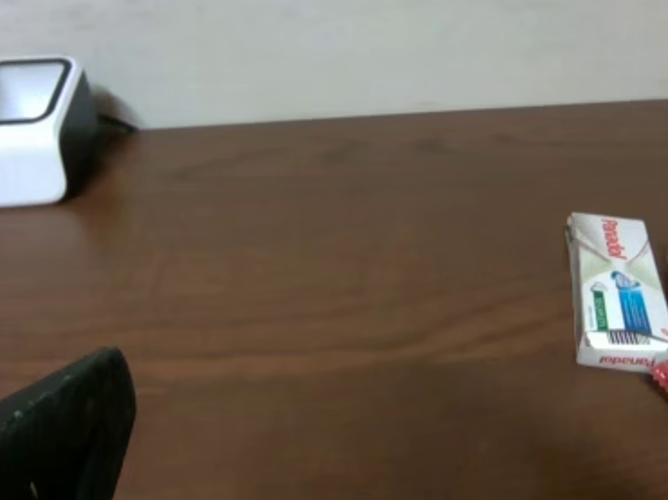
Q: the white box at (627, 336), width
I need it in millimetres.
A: That'd be about 52 mm.
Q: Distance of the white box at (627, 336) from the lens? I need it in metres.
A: The white box at (627, 336) sits about 0.313 m away.
